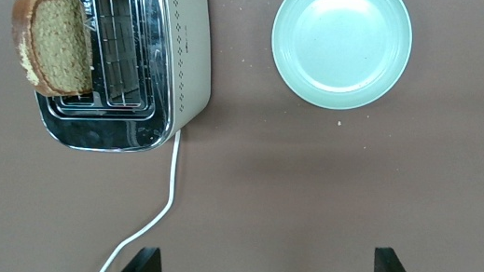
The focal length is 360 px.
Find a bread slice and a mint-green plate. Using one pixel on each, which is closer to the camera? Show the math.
Bread slice: pixel (51, 35), depth ≈ 34.7 cm
Mint-green plate: pixel (341, 30), depth ≈ 52.5 cm
Compare the depths: 34.7 < 52.5
Closer to the camera: bread slice
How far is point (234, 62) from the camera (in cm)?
55.1
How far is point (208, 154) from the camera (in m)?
0.592
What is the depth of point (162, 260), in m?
0.651
